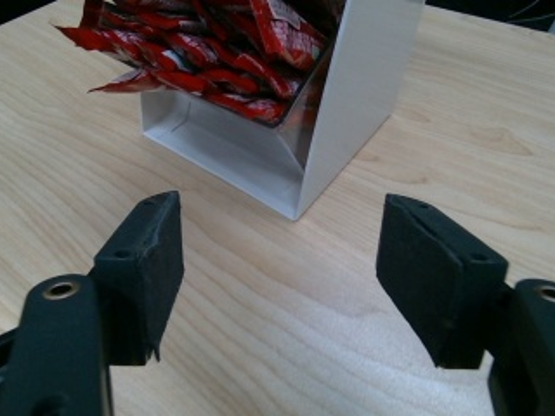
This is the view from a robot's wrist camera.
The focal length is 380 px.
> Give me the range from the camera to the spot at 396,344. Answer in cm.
17.9 cm.
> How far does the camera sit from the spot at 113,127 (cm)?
The camera is 27.3 cm from the spot at 113,127.
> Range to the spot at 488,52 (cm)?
I'd say 33.4 cm.
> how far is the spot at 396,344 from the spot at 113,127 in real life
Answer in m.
I get 0.236 m.
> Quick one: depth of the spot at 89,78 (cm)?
Its depth is about 31.2 cm.
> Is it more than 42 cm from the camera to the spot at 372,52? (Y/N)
N
